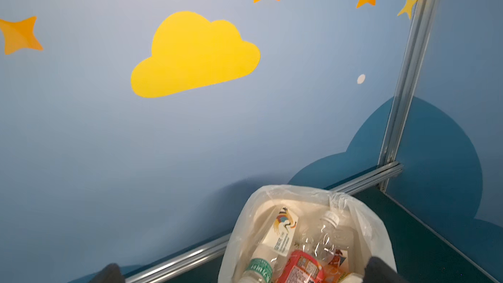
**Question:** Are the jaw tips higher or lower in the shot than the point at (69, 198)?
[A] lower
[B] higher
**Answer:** [A] lower

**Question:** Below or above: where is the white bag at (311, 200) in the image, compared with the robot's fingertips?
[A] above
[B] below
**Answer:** [A] above

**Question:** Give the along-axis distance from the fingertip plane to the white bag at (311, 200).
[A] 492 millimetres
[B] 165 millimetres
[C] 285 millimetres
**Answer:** [C] 285 millimetres

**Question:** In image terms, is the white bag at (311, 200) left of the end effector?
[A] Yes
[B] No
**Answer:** [B] No

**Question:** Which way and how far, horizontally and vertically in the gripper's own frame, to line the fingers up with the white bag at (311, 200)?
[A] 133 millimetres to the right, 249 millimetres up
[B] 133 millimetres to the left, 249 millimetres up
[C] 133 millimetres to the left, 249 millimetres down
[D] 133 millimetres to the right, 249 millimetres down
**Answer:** [D] 133 millimetres to the right, 249 millimetres down

